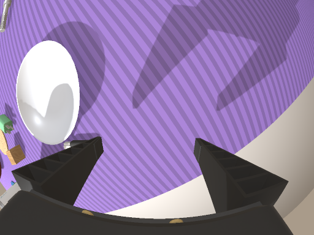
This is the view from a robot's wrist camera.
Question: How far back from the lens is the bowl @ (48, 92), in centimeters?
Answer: 14.8 cm.

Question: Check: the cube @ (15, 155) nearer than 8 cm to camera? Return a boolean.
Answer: False

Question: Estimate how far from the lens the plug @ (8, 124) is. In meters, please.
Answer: 0.154 m.

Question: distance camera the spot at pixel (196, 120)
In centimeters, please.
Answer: 15.9 cm.

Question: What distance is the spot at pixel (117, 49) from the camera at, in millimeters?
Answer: 138 mm.

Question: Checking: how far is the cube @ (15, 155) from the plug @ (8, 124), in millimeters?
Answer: 68 mm.

